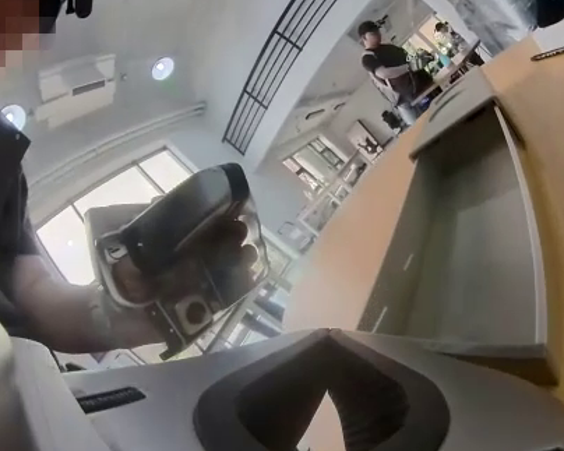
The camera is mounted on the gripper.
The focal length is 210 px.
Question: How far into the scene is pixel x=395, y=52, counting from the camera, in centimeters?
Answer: 152.4 centimeters

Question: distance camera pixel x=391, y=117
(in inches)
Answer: 274.8 inches

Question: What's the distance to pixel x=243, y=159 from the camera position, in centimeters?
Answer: 626.1 centimeters

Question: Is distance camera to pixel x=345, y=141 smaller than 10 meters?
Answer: yep

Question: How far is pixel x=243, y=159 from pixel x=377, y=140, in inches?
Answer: 218.6 inches

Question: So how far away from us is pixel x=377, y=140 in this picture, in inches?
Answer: 306.2 inches

